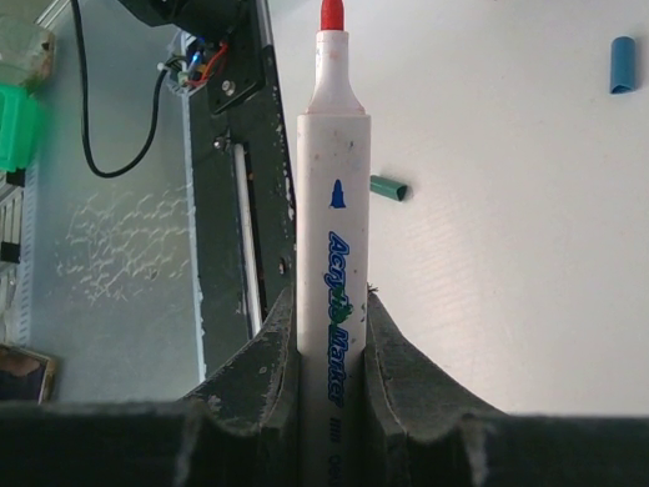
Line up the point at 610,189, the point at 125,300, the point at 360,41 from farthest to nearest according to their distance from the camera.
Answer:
1. the point at 125,300
2. the point at 360,41
3. the point at 610,189

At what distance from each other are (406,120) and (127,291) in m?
0.353

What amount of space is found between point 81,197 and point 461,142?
51.3 centimetres

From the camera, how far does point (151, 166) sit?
592mm

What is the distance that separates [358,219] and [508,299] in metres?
0.249

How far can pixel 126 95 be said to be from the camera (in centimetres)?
66.1

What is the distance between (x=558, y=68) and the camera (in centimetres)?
32.5

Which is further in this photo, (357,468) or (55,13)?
(55,13)

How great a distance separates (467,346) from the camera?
32.8 cm

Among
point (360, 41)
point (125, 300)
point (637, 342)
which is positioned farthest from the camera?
point (125, 300)

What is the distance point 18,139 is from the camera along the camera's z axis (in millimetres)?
783

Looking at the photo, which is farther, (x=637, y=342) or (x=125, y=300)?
(x=125, y=300)

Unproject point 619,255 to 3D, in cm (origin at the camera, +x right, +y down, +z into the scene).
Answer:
(15.9, 0.6, 28.4)

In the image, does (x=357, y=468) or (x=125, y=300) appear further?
(x=125, y=300)

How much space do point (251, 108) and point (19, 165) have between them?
47.4cm

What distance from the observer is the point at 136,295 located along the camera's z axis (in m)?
0.561

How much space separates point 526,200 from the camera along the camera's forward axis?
0.322 metres

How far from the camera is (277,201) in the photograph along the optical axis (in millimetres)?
458

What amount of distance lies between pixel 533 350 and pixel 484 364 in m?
0.031

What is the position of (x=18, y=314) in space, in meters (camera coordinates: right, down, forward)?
(-0.414, 0.095, 0.735)

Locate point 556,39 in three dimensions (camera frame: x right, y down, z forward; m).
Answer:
(0.145, -0.127, 0.329)

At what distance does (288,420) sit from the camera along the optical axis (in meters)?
0.076

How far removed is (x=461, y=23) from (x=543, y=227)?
0.164 m
